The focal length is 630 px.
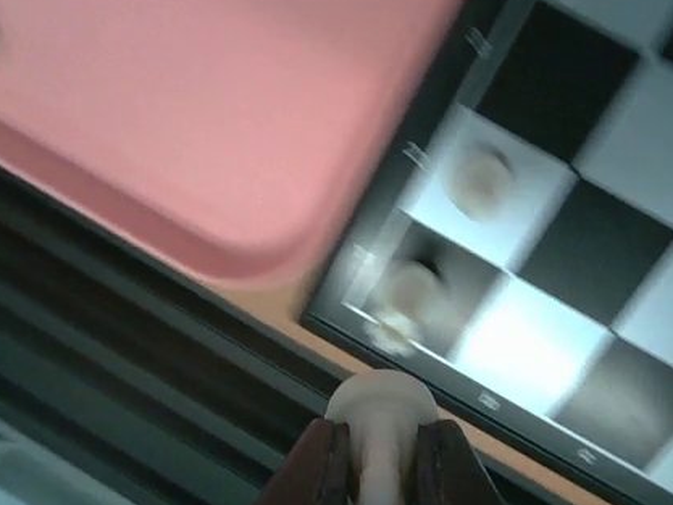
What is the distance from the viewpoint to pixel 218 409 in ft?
0.755

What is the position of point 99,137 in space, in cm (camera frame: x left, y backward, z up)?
(7.3, -19.9, 3.5)

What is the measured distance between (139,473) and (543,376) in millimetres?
159

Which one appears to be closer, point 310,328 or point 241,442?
point 310,328

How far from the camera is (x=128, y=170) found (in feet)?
0.656

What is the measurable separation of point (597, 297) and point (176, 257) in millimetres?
120

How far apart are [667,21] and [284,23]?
0.097 meters

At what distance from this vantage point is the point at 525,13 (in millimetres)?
145

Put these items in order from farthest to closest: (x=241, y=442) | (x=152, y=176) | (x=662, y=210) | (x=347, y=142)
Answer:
1. (x=241, y=442)
2. (x=152, y=176)
3. (x=347, y=142)
4. (x=662, y=210)

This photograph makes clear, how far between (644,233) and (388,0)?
0.088 metres

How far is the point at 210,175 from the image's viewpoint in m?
0.193

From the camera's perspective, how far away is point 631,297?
158mm

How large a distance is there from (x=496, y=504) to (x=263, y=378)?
16.4 cm

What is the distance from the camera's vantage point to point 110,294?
0.233 meters

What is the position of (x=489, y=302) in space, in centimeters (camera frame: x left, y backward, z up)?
(-4.1, -16.9, -1.3)

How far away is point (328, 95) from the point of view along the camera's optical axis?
0.175 metres

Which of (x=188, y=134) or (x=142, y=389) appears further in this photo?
(x=142, y=389)

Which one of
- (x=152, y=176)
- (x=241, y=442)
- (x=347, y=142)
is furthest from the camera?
(x=241, y=442)

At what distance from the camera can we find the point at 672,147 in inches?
5.68

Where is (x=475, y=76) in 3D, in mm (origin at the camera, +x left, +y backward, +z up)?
(-34, -152, 43)

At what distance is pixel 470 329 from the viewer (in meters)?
0.172

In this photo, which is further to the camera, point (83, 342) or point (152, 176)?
point (83, 342)

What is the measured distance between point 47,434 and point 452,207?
18.5cm
